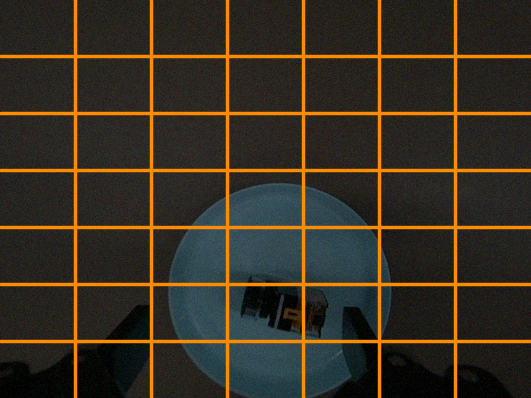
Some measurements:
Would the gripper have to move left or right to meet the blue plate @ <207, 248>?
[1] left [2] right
1
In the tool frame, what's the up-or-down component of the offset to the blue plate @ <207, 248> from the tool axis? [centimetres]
up: 1.2 cm
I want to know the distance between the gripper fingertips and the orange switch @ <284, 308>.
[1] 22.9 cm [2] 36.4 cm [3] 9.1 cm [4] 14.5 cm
3
